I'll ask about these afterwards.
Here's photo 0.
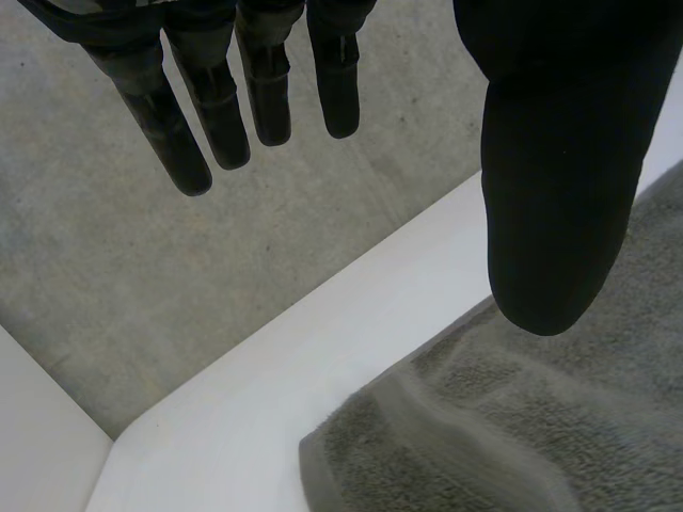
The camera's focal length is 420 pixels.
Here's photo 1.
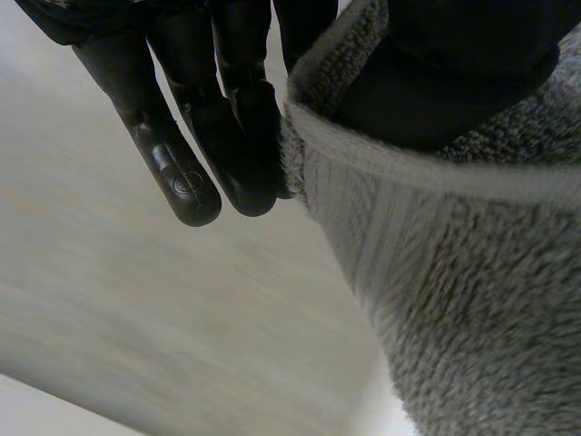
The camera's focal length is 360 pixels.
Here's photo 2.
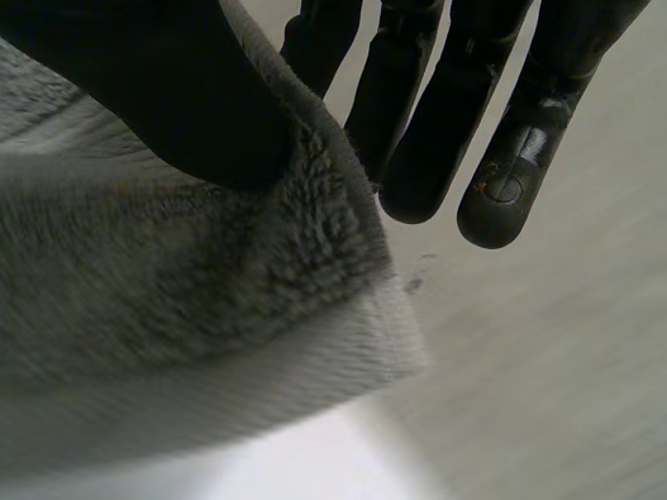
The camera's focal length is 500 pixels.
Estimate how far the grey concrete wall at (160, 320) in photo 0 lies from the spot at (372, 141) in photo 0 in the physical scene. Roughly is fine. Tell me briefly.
Estimated: 441 mm.
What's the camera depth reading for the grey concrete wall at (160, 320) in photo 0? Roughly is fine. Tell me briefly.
It's about 633 mm away.
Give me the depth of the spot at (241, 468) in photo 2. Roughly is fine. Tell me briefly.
It's 401 mm away.
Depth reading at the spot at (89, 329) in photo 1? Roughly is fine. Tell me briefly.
About 503 mm from the camera.
